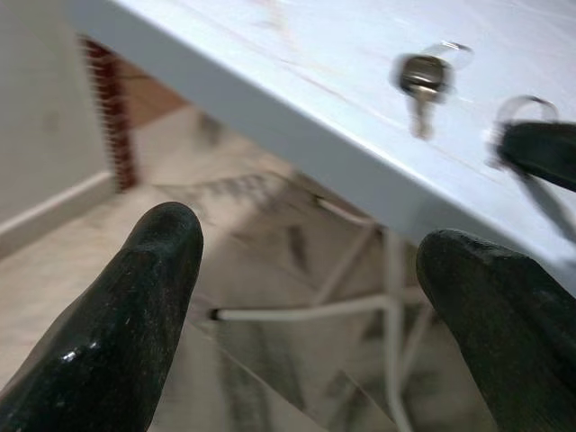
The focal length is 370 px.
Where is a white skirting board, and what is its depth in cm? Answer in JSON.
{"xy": [24, 229], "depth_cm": 84.2}
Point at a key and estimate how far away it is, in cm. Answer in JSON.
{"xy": [425, 74], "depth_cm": 23.9}
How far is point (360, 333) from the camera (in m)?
0.90
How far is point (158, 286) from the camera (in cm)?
7.0
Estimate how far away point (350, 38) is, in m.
0.28
